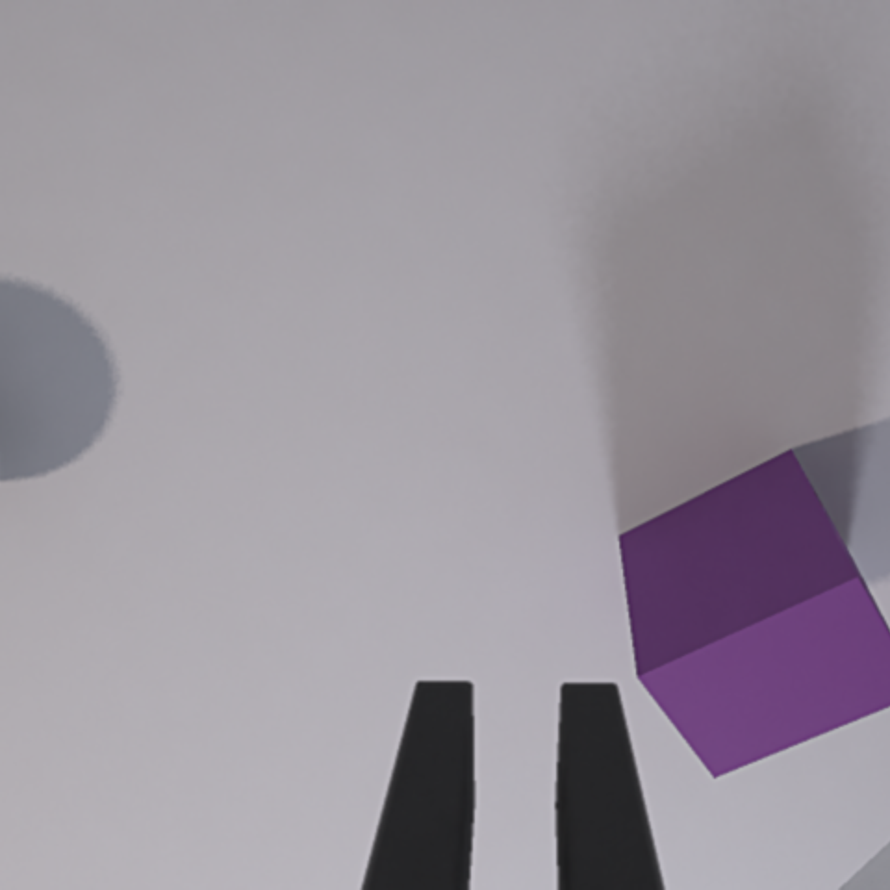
**Question:** What move in the plane at right angles to the fingers makes the tool tip face the spot at (588,203) head-on? Give it in cm. Answer in a sentence.
**Answer:** Correction is 1.7 cm to the right and 2.7 cm up.

**Question:** Tell me the sideways distance I'd have to cover to line up with the block. Give it in cm. Tell me briefly.
**Answer:** Looks like 5.6 cm to the right.

**Question:** Where's the spot at (303,844) relative to the claw, left or right? Tell me briefly.
**Answer:** Left, that's it.

**Question:** How far must I push the gripper forward so the fingertips line up with the block? Give it in cm. Tell me briefly.
**Answer:** 9.3 cm along the approach axis.

**Question:** Based on the wrist camera, what up or down move of the end effector aligns it with the spot at (303,844)? Give it in cm. Tell me briefly.
**Answer:** 22.0 cm down in the tool frame.

**Question:** fingertips—the spot at (301,529) distance? Give it in cm. Tell me briefly.
**Answer:** Around 18.5 cm, I'd say.

